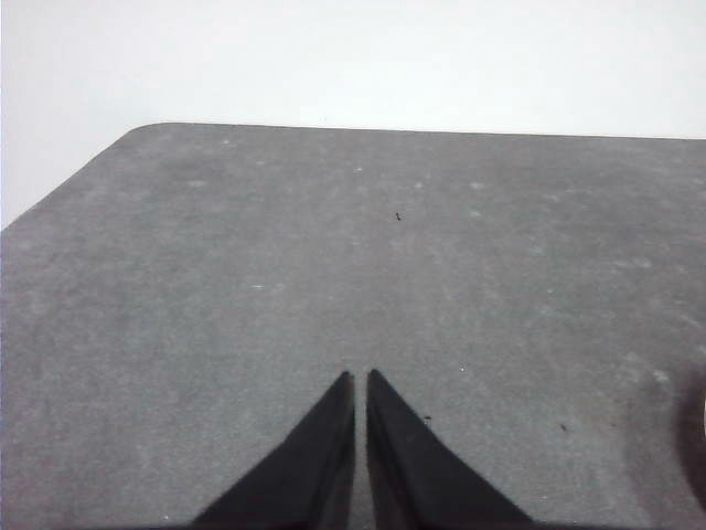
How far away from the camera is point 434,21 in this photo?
64.9 centimetres

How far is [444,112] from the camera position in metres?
0.710

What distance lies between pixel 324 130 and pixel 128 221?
337mm

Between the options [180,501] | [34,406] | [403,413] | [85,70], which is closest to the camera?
[403,413]

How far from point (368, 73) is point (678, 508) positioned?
1.965 ft

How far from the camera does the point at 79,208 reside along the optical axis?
0.478 metres

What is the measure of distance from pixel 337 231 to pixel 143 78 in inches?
16.21

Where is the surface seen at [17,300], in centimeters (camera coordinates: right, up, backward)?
(-24.1, -2.5, -35.2)

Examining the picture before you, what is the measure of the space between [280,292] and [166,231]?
144 millimetres

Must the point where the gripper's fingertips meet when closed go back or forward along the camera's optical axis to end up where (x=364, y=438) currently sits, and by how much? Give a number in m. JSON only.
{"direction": "forward", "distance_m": 0.138}

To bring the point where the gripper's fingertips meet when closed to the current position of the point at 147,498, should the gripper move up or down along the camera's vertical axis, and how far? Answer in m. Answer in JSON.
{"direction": "down", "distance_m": 0.076}

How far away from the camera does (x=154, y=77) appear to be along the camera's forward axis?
676 millimetres

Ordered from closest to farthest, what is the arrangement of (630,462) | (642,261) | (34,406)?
(630,462) < (34,406) < (642,261)

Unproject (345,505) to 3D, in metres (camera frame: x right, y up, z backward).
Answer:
(-0.003, -0.050, -0.105)

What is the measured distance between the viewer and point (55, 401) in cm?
27.6

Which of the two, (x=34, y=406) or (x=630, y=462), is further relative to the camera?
(x=34, y=406)

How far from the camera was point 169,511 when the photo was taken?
0.737 ft

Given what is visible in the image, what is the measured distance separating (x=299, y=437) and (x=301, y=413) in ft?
0.632

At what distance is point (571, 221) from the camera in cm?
49.0

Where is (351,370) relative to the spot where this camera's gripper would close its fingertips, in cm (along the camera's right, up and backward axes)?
(-0.7, -3.4, -18.0)

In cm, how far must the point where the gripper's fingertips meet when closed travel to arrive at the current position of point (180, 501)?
15.5

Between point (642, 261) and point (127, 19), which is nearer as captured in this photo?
point (642, 261)

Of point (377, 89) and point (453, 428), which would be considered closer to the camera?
point (453, 428)

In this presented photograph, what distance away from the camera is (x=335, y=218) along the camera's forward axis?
1.572ft

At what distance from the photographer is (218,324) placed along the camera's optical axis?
13.28 inches

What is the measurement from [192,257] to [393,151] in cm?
32.7

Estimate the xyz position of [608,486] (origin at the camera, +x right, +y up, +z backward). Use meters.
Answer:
(0.118, -0.105, -0.240)
